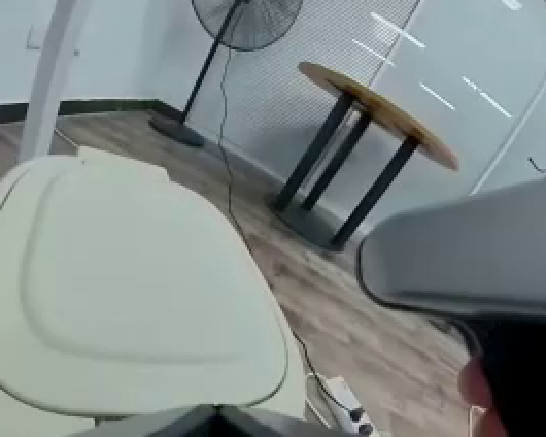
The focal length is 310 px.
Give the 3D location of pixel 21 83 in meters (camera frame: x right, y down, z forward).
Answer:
(-0.975, -0.584, 0.967)

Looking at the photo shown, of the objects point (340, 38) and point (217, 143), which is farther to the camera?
point (217, 143)

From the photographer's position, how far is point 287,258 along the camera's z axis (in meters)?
1.304

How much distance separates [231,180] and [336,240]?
0.689 m

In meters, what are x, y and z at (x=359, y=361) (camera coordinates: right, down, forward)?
(0.295, 0.459, 0.958)

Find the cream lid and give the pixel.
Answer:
[122,279]

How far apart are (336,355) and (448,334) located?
3.808ft

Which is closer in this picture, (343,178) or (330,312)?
(330,312)

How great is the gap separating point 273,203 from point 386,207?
110.1cm

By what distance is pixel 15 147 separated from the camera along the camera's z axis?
884 mm

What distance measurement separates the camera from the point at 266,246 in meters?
1.300

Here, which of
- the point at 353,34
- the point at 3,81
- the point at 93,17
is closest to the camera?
the point at 3,81

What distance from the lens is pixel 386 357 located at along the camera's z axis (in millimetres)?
1083

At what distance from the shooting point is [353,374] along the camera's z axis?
0.888 metres

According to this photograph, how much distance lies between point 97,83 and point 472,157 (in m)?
2.563

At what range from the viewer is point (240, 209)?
148.4cm

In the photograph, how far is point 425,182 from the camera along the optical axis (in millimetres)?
2342

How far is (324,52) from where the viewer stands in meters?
2.109
